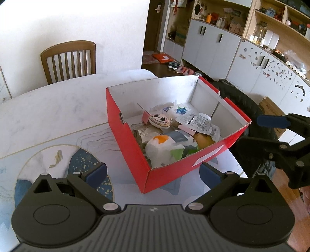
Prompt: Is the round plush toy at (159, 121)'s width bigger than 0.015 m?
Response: yes

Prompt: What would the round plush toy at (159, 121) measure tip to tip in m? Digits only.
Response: 0.05

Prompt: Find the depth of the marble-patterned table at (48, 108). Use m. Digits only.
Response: 0.37

